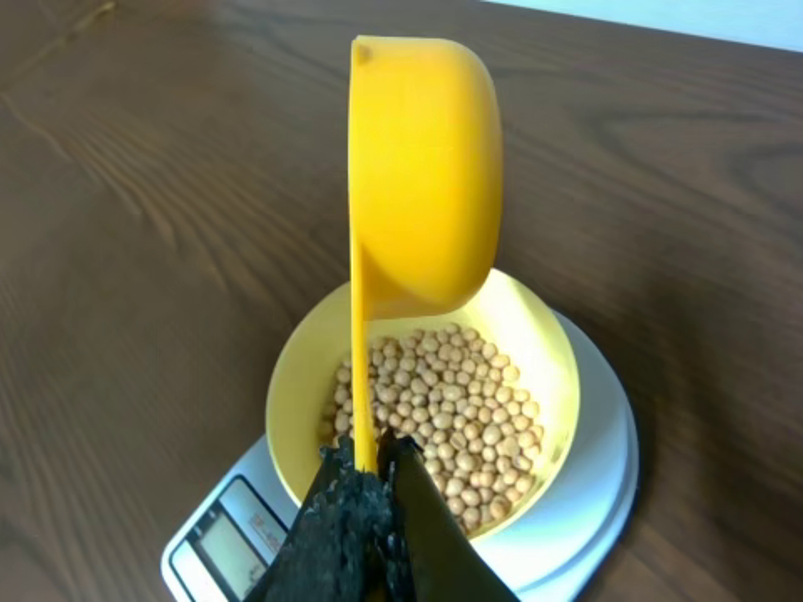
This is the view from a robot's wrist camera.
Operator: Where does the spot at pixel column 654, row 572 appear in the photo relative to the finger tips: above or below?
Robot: In the photo, the spot at pixel column 654, row 572 is below the finger tips.
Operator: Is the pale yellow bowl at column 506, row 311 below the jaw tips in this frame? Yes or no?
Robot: No.
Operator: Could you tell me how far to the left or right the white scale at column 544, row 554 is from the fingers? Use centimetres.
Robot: The left/right displacement of the white scale at column 544, row 554 relative to the tool tip is 7.0 centimetres right.
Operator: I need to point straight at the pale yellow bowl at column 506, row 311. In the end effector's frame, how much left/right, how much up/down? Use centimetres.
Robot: In the gripper frame, pointing the fingers straight at the pale yellow bowl at column 506, row 311 calls for a shift of 6.0 centimetres right and 2.5 centimetres down.
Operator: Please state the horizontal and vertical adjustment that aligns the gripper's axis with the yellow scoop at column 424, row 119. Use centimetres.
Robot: The in-plane displacement from the gripper axis to the yellow scoop at column 424, row 119 amounts to 1.3 centimetres right and 5.9 centimetres up.
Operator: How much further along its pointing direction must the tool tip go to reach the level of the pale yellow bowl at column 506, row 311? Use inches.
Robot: Along where the gripper points, the separation between its tips and the pale yellow bowl at column 506, row 311 is 4.9 inches.
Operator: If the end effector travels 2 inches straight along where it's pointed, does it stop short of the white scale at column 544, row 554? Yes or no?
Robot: Yes.
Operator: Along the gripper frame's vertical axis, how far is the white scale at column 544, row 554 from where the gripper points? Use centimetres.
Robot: The up/down move of the end effector in its own frame that lines it up with the white scale at column 544, row 554 is 9.9 centimetres down.
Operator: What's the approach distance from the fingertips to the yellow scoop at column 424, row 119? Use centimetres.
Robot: Only counting the approach direction, the yellow scoop at column 424, row 119 is forward of the fingertip plane by 3.5 centimetres.
